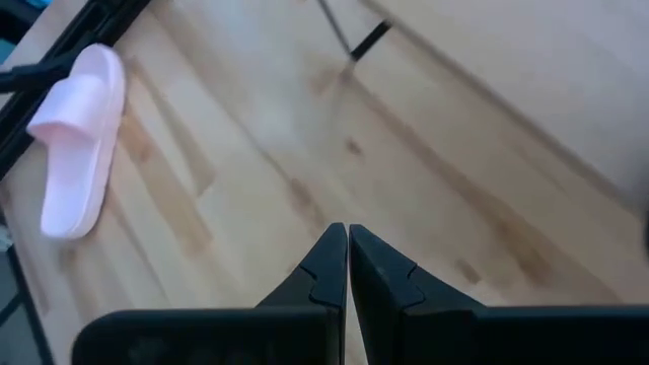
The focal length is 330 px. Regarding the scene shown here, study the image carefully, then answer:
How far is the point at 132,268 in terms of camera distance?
1.269 feet

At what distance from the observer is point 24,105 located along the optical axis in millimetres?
490

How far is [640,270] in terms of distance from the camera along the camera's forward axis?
227 mm

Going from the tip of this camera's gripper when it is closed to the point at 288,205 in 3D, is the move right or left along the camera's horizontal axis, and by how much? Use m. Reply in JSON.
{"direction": "left", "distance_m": 0.044}

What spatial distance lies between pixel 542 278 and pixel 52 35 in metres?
0.719

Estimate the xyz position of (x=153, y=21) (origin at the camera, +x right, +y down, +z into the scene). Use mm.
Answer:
(-228, -217, 442)

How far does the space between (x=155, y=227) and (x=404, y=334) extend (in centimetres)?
38.7

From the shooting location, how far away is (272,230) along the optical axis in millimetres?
330

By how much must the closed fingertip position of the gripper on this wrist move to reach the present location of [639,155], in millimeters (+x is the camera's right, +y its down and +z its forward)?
(104, -28, 9)

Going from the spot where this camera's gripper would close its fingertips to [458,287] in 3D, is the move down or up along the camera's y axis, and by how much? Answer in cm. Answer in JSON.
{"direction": "down", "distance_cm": 6.6}

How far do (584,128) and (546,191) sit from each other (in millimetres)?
150

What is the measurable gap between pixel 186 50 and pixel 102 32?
0.145m

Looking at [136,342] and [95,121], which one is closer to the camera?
[136,342]

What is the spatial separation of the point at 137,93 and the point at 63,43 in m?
0.173

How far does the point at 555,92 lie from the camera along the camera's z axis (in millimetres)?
131

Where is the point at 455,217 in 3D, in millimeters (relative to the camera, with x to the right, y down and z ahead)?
(111, 29, 274)

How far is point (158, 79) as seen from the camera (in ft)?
1.381

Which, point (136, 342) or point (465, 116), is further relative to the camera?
point (465, 116)

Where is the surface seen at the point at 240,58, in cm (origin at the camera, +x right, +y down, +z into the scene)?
(-9.4, -14.3, 38.0)

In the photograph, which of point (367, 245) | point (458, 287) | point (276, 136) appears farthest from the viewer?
point (276, 136)

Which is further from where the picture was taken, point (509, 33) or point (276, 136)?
point (276, 136)

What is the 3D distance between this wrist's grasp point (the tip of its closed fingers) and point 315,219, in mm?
209

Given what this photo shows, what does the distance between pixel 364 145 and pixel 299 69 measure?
11.3 cm

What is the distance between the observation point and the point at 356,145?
0.315m

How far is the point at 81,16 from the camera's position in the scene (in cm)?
47.6

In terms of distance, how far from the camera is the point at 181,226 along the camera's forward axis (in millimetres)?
371

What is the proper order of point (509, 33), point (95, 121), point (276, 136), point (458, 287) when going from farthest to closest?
point (95, 121)
point (276, 136)
point (458, 287)
point (509, 33)
